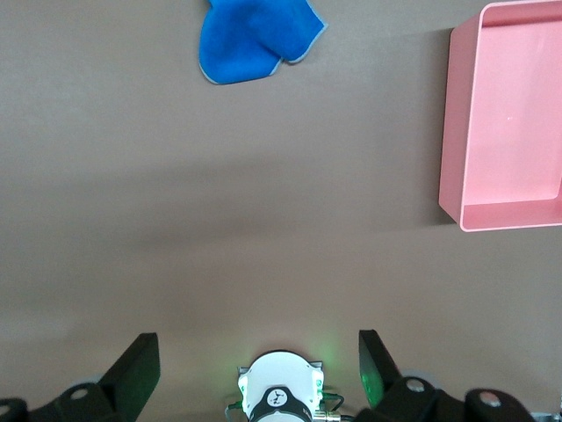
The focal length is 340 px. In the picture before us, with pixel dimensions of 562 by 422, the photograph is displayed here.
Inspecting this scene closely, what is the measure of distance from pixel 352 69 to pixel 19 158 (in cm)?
60.5

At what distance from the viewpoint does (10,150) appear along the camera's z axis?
600mm

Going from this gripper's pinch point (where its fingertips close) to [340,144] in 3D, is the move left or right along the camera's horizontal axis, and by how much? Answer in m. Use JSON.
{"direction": "right", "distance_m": 0.111}

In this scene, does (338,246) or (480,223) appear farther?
(338,246)

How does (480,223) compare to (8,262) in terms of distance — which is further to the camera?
(8,262)

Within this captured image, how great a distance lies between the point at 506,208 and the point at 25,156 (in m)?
0.866

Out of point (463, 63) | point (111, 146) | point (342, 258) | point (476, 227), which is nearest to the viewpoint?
point (463, 63)

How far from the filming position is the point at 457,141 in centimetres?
53.0

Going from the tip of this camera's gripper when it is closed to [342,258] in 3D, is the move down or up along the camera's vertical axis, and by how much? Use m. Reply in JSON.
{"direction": "down", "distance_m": 0.029}

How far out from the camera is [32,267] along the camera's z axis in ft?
2.213

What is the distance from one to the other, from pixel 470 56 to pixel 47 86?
26.16 inches

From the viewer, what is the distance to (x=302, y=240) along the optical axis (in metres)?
0.653

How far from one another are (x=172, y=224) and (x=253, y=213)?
156 mm

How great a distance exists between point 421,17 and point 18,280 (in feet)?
2.927

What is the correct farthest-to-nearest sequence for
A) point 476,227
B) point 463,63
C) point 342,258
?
point 342,258, point 476,227, point 463,63

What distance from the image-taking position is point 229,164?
607mm

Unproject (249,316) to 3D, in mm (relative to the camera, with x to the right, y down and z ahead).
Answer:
(-70, 218, 709)

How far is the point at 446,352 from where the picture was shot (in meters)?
0.738

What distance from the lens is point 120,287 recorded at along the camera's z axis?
2.259ft

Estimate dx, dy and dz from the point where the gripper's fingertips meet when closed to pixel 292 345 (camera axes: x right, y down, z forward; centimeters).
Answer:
(3.2, 22.9, 57.0)

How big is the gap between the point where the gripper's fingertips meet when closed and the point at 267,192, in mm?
470

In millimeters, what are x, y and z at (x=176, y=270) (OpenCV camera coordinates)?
(-211, 115, 674)

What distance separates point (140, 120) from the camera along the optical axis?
583 mm

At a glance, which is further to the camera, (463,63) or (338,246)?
(338,246)

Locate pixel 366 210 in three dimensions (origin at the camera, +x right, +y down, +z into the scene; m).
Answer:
(0.156, -0.003, 0.634)

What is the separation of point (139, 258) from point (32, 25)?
426 mm

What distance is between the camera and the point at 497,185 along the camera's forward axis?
2.019 feet
